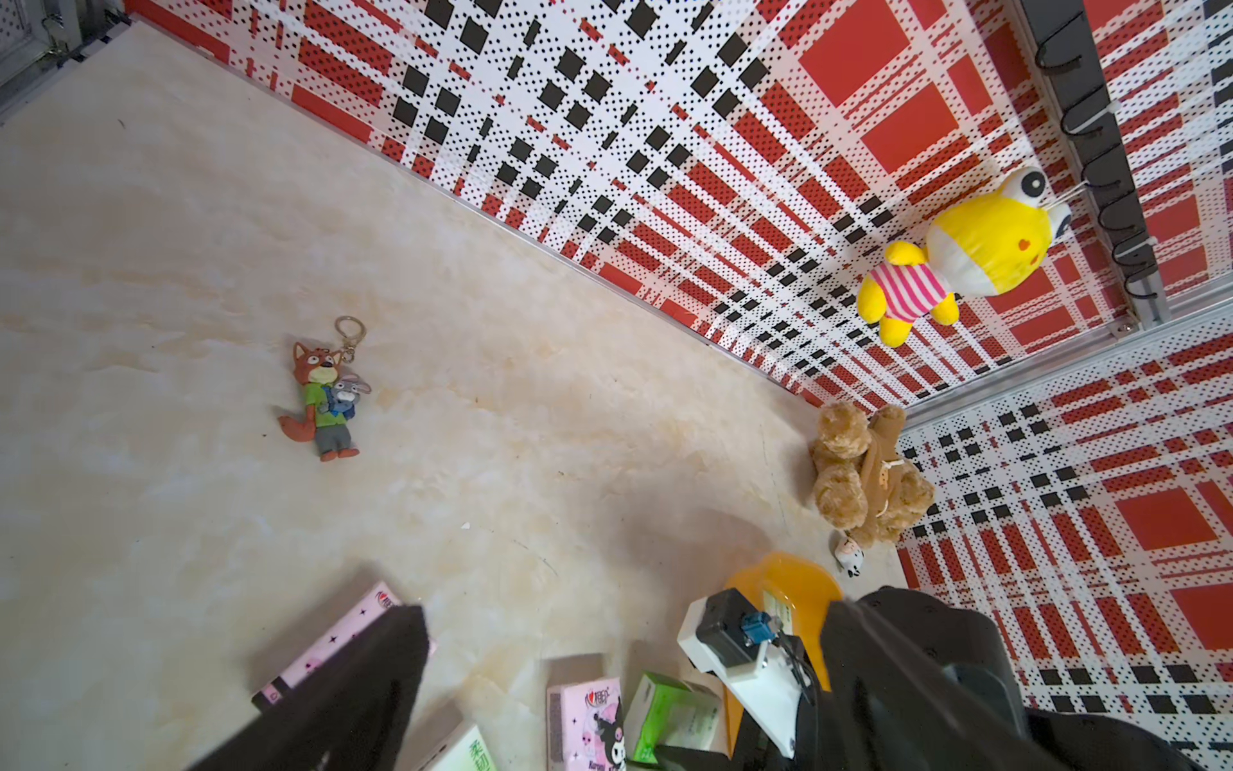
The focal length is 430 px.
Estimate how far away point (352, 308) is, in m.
0.35
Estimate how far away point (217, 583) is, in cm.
23.8
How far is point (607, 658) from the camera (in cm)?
36.5
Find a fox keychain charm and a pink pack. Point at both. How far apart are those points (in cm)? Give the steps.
Fox keychain charm: at (331, 392), depth ≈ 29.9 cm
Pink pack: at (584, 708), depth ≈ 31.0 cm
Offset in the image plane ≈ 27.5 cm
Depth offset = 31.0 - 29.9 = 1.1 cm
Distance = √(offset in the image plane² + depth offset²) = √(27.5² + 1.1²) = 27.5 cm
